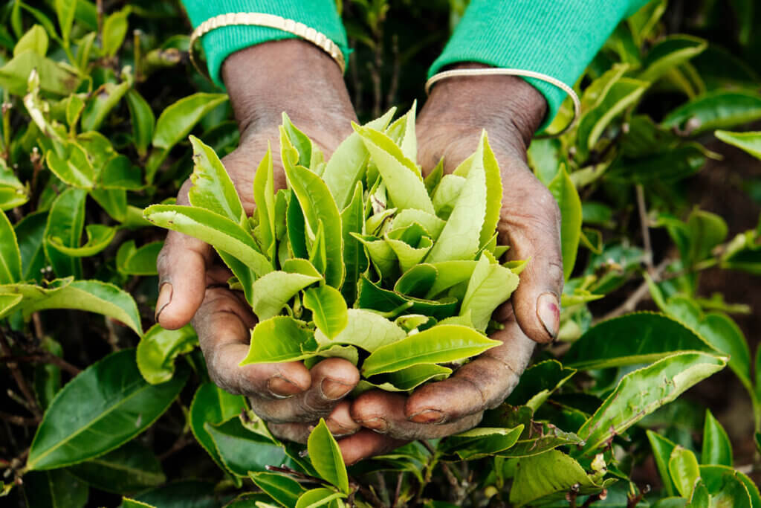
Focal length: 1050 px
At what distance from the camera does the thin gold bracelet at (266, 23) appear? Reply in plain English.
Answer:
Measured from the camera, the thin gold bracelet at (266, 23) is 18.3 inches away.
Which is closer to the camera if you compare point (753, 251) and point (2, 244)? Reply in plain English.
Answer:
Depth-wise, of point (753, 251) and point (2, 244), the nearer is point (2, 244).
What's the z-distance of point (57, 267) from the camera? Reply in plain English.
Answer:
The range from the camera to point (57, 267) is 17.0 inches.
How far back from the lens is point (244, 108)? Reply in plain English.
Answer:
Along the camera's viewing axis, point (244, 108) is 18.3 inches out.
how far away is point (57, 267) from the thin gold bracelet at (266, 23)
Reply in plain English.
Answer:
The real-world distance between the thin gold bracelet at (266, 23) and point (57, 267) is approximately 5.5 inches.
Estimate the distance that separates point (2, 244) and point (753, 251). Reply in plain English.
Answer:
Point (2, 244) and point (753, 251) sit about 14.6 inches from each other.
